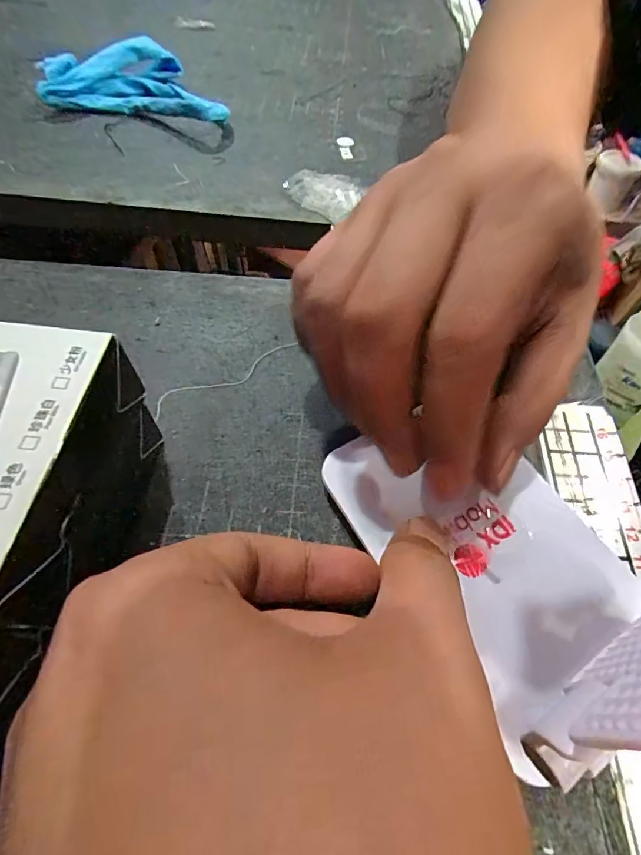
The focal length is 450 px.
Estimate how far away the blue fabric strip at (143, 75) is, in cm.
28.0
